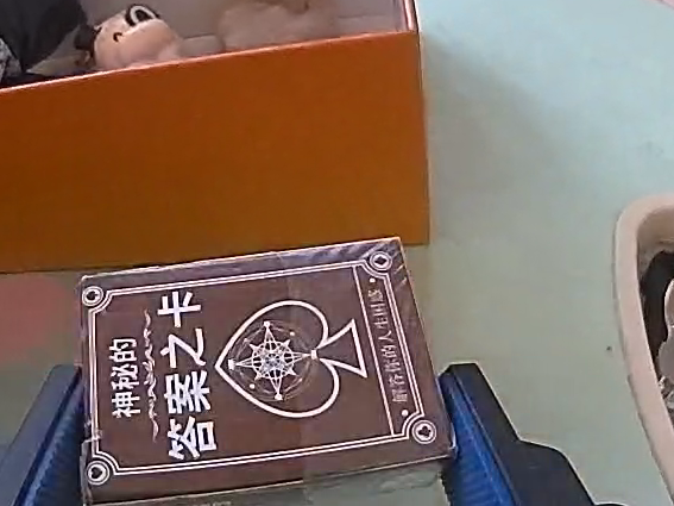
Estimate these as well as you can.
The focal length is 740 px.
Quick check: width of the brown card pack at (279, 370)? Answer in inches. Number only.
2.1

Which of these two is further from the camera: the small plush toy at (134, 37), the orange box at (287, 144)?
small plush toy

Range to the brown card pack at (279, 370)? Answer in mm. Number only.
109

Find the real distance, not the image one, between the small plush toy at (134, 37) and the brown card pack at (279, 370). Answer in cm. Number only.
16.2

